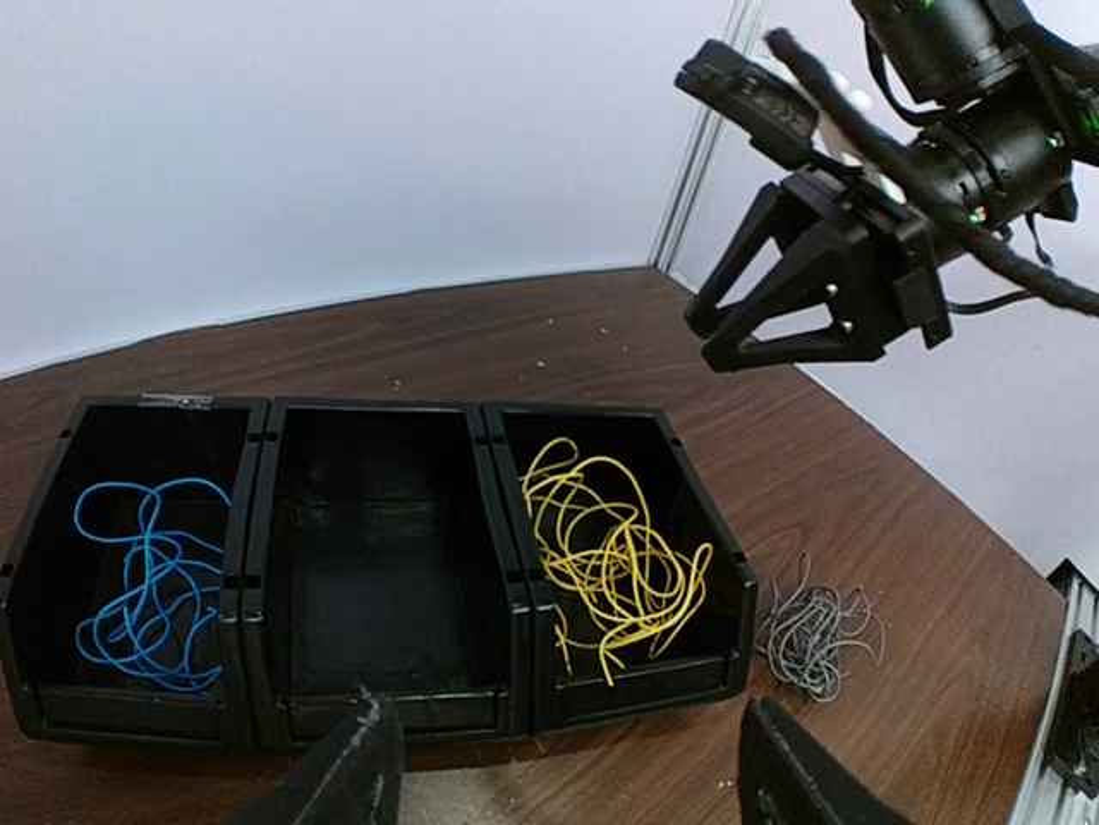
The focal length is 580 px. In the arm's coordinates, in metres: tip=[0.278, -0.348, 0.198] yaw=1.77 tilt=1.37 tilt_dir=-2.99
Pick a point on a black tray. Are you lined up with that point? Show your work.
Black tray: pixel (143, 712)
Where the gripper would land if lowered vertically: below the picture
Error right in the picture ≈ -0.148 m
Error up in the picture ≈ 0.028 m
Picture right, in the arm's axes = (cos(yaw), sin(yaw)) = (cos(1.77), sin(1.77)) = (-0.198, 0.980)
Picture up, in the arm's axes = (-sin(yaw), cos(yaw)) = (-0.980, -0.198)
Move = error right · picture right + error up · picture up = -0.148 · (-0.198, 0.980) + 0.028 · (-0.980, -0.198) = (0.002, -0.151) m
Target = tip + move = (0.278, -0.348) + (0.002, -0.151) = (0.280, -0.499) m
Distance to move = √(0.002² + (-0.151)²) = 0.151 m
Lined up (within 0.02 m)? 0.151 ≥ 0.02, so no
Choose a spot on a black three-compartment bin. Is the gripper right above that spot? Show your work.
Black three-compartment bin: pixel (383, 571)
Where the gripper would land if lowered vertically: below the picture
Error right in the picture ≈ -0.067 m
Error up in the picture ≈ 0.163 m
Picture right, in the arm's axes = (cos(yaw), sin(yaw)) = (cos(1.77), sin(1.77)) = (-0.198, 0.980)
Picture up, in the arm's axes = (-sin(yaw), cos(yaw)) = (-0.980, -0.198)
Move = error right · picture right + error up · picture up = -0.067 · (-0.198, 0.980) + 0.163 · (-0.980, -0.198) = (-0.146, -0.098) m
Target = tip + move = (0.278, -0.348) + (-0.146, -0.098) = (0.132, -0.446) m
Distance to move = √((-0.146)² + (-0.098)²) = 0.176 m
Lined up (within 0.02 m)? 0.176 ≥ 0.02, so no
